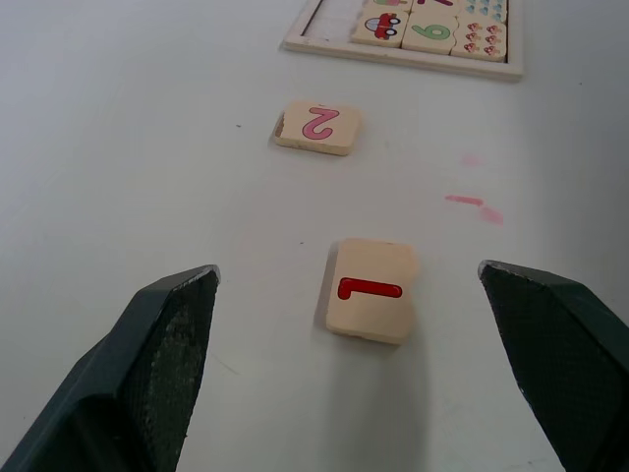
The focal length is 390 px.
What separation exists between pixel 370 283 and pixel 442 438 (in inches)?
1.95

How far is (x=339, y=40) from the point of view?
0.697 ft

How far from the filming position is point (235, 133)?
0.582ft

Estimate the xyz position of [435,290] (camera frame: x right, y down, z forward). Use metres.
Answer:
(0.041, 0.019, 0.132)

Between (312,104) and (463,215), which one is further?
(312,104)

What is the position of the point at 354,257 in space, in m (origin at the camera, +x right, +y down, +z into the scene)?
(0.014, 0.008, 0.137)

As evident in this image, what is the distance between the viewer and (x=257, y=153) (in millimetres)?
170

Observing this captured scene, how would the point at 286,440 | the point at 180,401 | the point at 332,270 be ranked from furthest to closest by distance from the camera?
the point at 332,270
the point at 286,440
the point at 180,401

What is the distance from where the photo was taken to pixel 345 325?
123 millimetres

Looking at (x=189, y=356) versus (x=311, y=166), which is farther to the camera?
(x=311, y=166)

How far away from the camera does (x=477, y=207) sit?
0.15 meters

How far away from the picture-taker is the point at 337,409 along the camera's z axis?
4.38 inches

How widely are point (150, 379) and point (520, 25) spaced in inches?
10.24

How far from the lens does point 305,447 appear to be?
0.11 meters

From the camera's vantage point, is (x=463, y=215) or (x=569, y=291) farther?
(x=463, y=215)

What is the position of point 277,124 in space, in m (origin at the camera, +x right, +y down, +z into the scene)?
(-0.017, -0.052, 0.180)

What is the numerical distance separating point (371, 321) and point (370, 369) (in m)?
0.01

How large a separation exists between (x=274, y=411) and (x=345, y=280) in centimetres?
4.6

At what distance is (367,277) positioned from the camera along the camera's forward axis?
13.2cm

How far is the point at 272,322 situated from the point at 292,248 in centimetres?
2.9

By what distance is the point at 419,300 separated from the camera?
13.0 centimetres

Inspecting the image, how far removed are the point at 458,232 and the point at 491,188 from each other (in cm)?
2.8

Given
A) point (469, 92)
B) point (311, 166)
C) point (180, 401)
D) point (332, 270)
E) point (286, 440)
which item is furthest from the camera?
point (469, 92)
